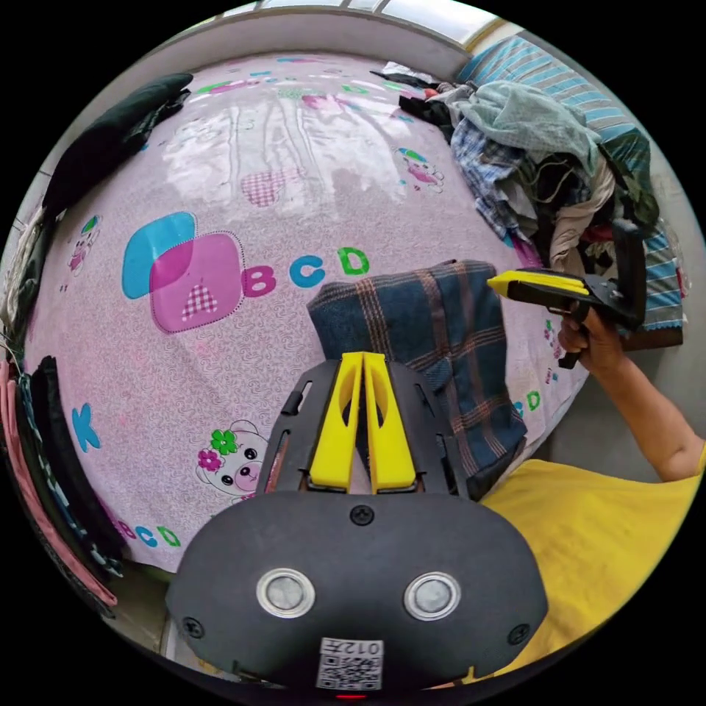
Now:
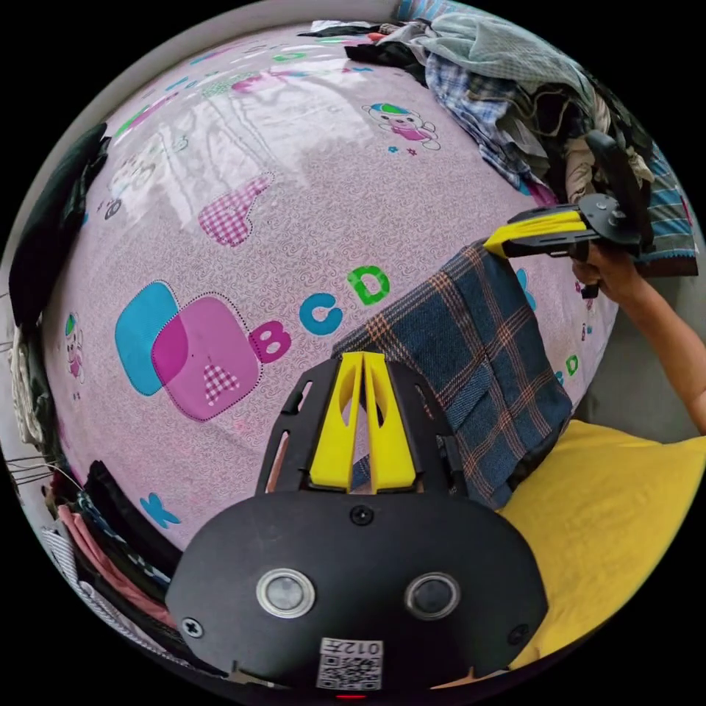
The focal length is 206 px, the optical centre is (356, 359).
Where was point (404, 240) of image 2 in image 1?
[390, 243]
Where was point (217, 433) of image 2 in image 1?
[176, 349]
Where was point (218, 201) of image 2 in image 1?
[260, 174]
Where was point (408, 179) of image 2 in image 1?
[407, 204]
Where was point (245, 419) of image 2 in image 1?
[208, 342]
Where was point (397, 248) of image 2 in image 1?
[383, 247]
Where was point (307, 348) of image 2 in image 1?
[286, 295]
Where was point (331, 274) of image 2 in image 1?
[325, 245]
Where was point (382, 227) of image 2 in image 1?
[376, 229]
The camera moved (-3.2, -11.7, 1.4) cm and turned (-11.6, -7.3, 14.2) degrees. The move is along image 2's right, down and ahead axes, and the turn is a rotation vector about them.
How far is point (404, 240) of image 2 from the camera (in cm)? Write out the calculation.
Same point in image 1: (390, 243)
Lens distortion: too large to triangulate
Depth ≈ 27.6 cm
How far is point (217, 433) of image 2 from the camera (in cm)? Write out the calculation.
Same point in image 1: (176, 349)
Lens distortion: too large to triangulate
Depth ≈ 26.2 cm
